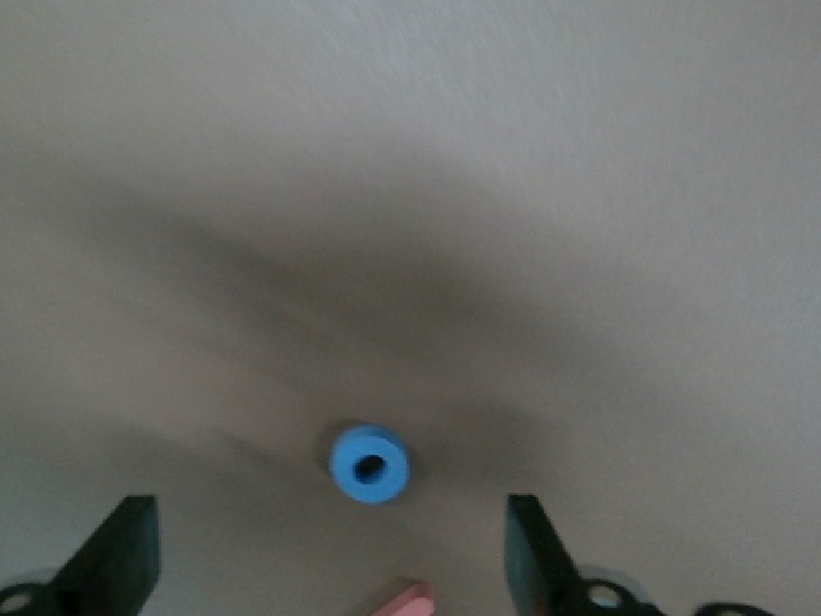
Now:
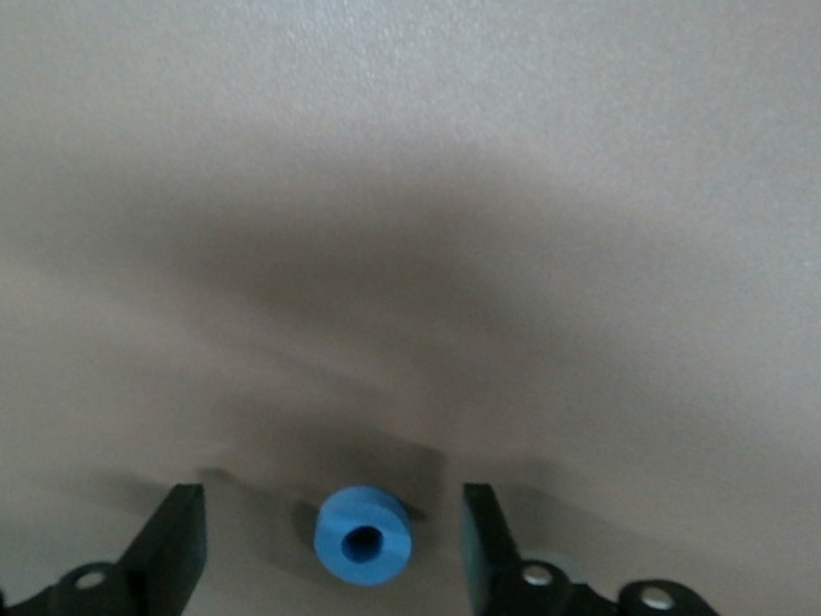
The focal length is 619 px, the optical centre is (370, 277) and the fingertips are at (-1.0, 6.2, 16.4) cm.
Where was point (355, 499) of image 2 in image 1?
[362, 434]
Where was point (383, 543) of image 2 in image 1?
[387, 469]
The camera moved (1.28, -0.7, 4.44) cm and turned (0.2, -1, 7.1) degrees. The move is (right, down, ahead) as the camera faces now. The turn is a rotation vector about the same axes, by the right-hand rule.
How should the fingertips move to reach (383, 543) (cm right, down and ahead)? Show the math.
In image 1: (387, 469)
Lens distortion: small
Corrected for the turn = (387, 469) rotated by (-0.2, 1, -7.1) degrees = (422, 467)
Disparity in y = 467 - 543 = -76 px
Pixels from centre = 467 - 277 = 190 px
Depth = (focal length * move down - pixels from centre * move ahead) / disparity = (619 * (-0.7) - 190 * 4.44) / (-76) = (-433.3 - 843.6) / (-76) = -1276.9 / (-76) = 16.8 cm
Right of the camera = (x - centre x) * depth / focal length = (383 - 370) * 16.8 / 619 = 0.4 cm
Down from the camera = (y - centre y) * depth / focal length = (543 - 277) * 16.8 / 619 = 7.2 cm
Offset = (right, down, depth) - fingertips = (0.4, 7.2, 16.8) - (-1.0, 6.2, 16.4) = (1.4, 1.0, 0.4) cm
Between the fingers? maybe
